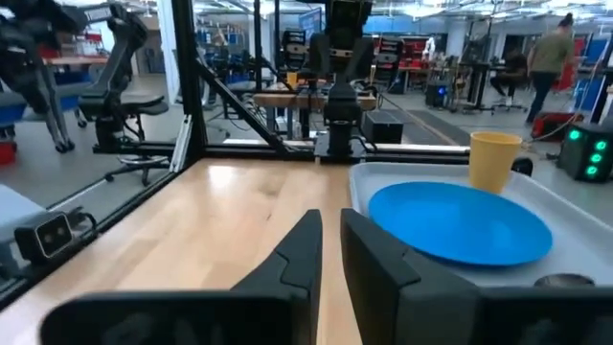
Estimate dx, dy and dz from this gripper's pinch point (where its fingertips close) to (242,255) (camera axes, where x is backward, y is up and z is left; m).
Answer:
(-0.285, -0.086, 0.091)

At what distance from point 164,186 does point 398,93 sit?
17.690 ft

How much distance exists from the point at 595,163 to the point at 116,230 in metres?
3.956

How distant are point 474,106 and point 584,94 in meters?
1.377

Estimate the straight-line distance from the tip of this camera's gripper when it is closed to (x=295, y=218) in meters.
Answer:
0.383

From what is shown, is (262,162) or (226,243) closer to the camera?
(226,243)

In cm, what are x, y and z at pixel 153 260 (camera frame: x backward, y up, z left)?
(-38.0, -10.7, 18.7)

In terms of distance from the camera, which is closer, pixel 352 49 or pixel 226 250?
pixel 226 250

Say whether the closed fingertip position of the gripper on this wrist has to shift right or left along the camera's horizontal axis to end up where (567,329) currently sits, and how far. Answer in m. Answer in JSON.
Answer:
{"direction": "right", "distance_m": 0.020}

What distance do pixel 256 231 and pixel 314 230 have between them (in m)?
0.374

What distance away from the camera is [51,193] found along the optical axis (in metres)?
2.413

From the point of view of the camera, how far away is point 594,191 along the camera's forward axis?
2752 mm

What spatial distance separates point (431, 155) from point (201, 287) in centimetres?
63.4

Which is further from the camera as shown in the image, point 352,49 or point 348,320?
point 352,49

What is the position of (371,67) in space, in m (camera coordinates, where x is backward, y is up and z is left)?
(-0.479, 0.162, -0.100)

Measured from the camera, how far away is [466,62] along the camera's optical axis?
4961 mm

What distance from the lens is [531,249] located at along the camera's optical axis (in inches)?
15.05

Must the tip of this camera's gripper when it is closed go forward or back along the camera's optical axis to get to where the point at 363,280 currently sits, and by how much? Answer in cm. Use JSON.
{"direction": "back", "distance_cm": 2.7}

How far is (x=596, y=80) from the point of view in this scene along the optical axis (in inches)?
151.47

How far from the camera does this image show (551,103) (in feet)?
14.657

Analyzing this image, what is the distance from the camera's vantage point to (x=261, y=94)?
218.7 centimetres

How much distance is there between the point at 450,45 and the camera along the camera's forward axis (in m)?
4.953

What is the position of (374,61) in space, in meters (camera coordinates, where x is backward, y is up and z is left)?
(-0.492, 0.175, -0.108)

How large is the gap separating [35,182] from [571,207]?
3403mm

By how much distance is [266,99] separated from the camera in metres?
2.098

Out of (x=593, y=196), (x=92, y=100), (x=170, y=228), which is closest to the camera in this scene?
(x=170, y=228)

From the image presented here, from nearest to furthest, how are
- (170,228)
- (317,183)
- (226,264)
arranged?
1. (226,264)
2. (170,228)
3. (317,183)
